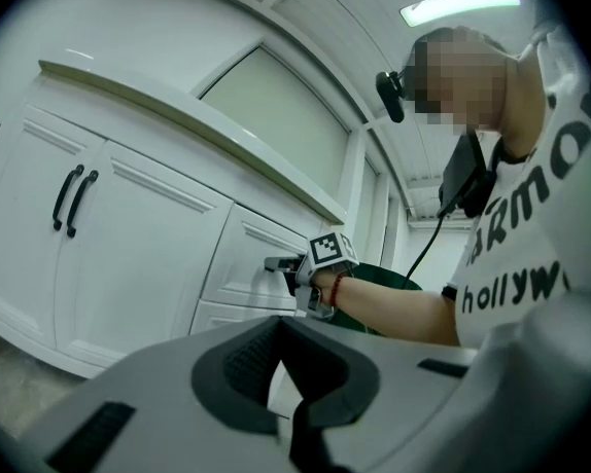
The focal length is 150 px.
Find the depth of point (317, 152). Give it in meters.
It's 1.549 meters away.
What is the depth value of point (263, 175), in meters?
Depth: 0.373 meters.
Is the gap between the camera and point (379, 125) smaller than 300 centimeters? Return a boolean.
True
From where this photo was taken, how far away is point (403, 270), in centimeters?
That's 363.6 centimeters.
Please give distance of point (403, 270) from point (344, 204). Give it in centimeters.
Roughly 327.4 centimeters in a straight line.
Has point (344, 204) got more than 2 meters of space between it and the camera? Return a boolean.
False
